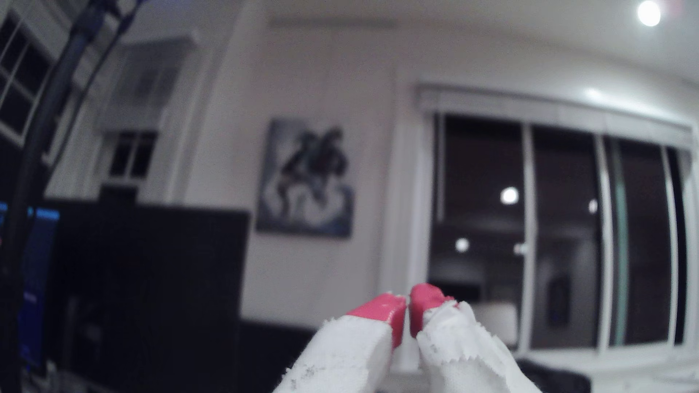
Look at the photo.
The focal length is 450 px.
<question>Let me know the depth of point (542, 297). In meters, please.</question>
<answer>1.23</answer>
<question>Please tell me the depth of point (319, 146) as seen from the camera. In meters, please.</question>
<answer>1.34</answer>
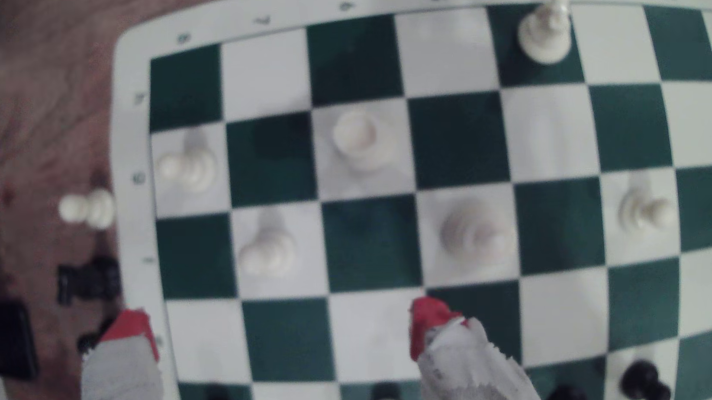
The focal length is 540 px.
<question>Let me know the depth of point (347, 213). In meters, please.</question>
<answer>0.21</answer>
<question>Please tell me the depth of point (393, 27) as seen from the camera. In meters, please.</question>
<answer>0.20</answer>
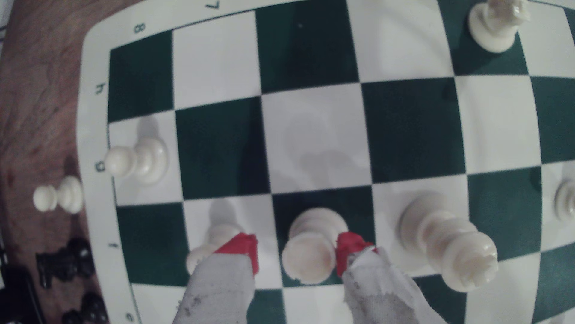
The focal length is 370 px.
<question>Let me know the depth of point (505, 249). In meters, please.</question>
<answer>0.12</answer>
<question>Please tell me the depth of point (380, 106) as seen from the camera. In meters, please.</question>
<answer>0.13</answer>
